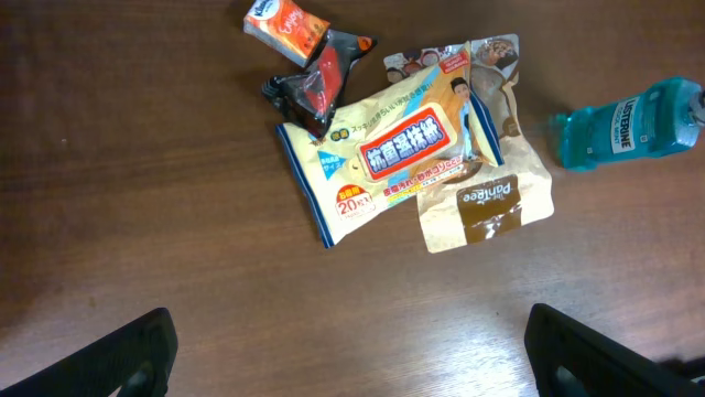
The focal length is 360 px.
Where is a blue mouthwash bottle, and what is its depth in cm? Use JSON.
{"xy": [647, 126], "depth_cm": 35.0}
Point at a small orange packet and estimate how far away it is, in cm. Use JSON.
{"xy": [290, 29], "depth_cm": 35.9}
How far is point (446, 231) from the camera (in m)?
0.40
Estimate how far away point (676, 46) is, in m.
0.51
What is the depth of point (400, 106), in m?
0.36
